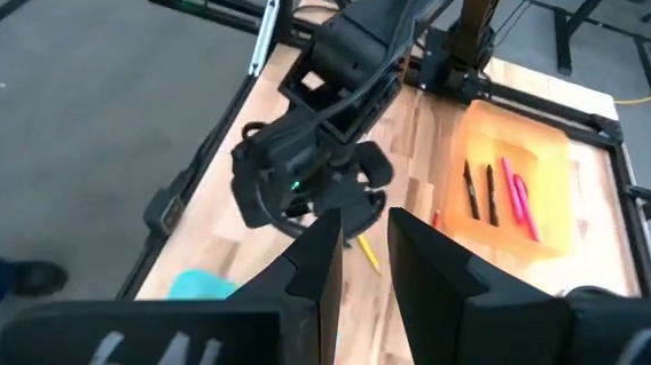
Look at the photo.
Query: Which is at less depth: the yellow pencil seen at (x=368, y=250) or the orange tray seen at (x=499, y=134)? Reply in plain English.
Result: Going with the yellow pencil.
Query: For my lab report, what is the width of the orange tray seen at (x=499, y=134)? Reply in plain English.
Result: About 20.8 cm.
